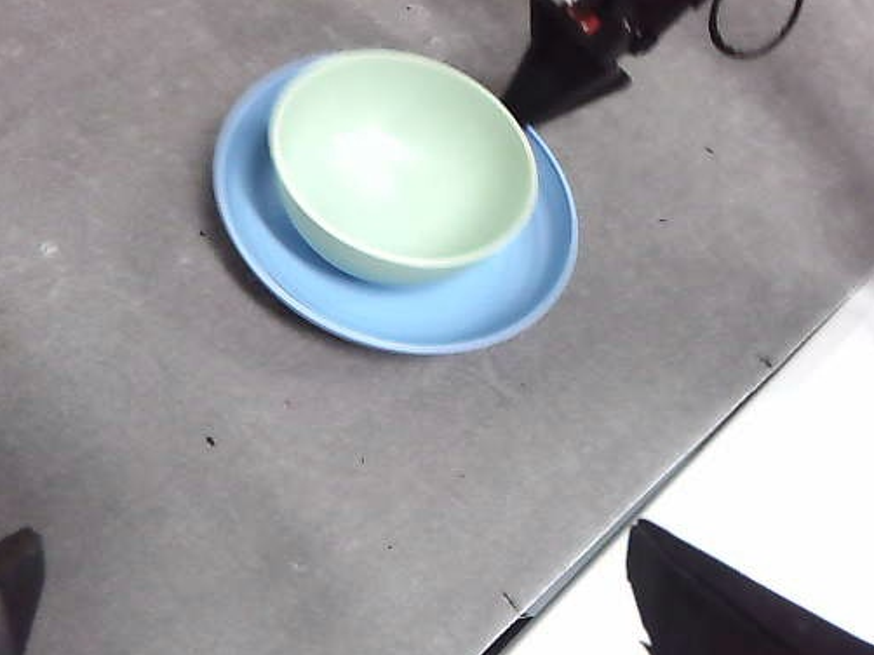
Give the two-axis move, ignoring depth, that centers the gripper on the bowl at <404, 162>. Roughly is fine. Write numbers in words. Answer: four centimetres to the right and one centimetre up
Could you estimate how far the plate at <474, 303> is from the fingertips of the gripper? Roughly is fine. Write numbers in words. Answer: thirty-two centimetres
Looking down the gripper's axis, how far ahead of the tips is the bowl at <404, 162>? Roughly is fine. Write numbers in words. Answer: thirty-eight centimetres
